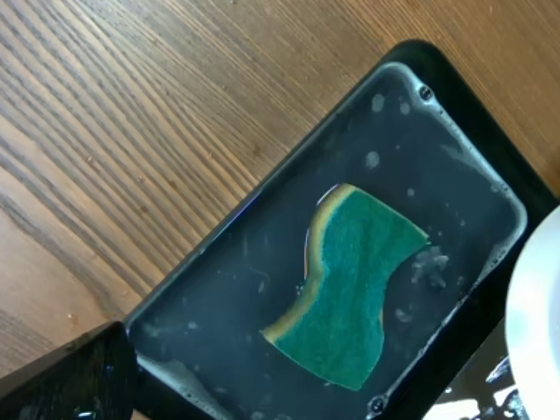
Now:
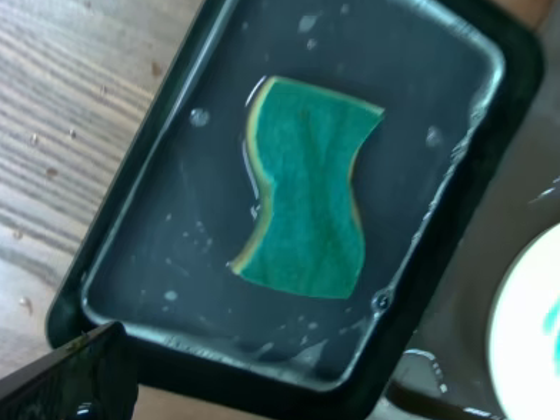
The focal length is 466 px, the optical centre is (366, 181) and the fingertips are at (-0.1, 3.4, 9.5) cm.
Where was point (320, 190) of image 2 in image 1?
[361, 288]
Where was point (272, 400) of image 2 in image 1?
out of view
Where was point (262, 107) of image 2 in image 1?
[337, 208]
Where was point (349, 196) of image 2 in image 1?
[381, 300]
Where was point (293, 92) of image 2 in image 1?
[367, 202]
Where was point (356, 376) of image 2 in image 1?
out of view
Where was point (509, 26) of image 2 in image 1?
[537, 193]
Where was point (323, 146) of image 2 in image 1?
[375, 252]
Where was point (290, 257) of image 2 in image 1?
[321, 340]
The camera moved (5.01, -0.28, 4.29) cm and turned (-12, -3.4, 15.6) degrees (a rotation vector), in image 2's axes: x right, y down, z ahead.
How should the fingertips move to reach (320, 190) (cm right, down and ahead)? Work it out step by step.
In image 1: (361, 288)
Lens distortion: small
With the camera's turn undone = (361, 288) rotated by (12, 3.4, -15.6) degrees = (403, 184)
Shift in x = 403 − 320 = 83 px
Pixels from centre = 403 − 366 = 37 px
Depth = (focal length × move right − pixels from centre × move ahead) ÷ shift = (466 × 5.01 − 37 × 4.29) ÷ 83 = (2334.66 − 158.73) ÷ 83 = 2175.93 ÷ 83 = 26.2 cm
Right of the camera = (x − centre x) × depth ÷ focal length = (320 − 366) × 26.2 ÷ 466 = -2.6 cm
Down from the camera = (y − centre y) × depth ÷ focal length = (190 − 181) × 26.2 ÷ 466 = 0.5 cm
Offset = (right, down, depth) − fingertips = (-2.6, 0.5, 26.2) − (-0.1, 3.4, 9.5) = (-2.5, -2.9, 16.7) cm
Would the fingertips close on that exact spot? no
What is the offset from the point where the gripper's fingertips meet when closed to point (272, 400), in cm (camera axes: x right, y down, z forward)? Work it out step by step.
In image 1: out of view, so can't triangulate
Estimated depth ≈ 29.1 cm
Right of the camera ≈ -6.0 cm
Down from the camera ≈ 13.8 cm
Offset = (right, down, depth) − fingertips = (-6.0, 13.8, 29.1) − (-0.1, 3.4, 9.5) = (-5.9, 10.4, 19.6) cm
Would the fingertips close on that exact spot? no
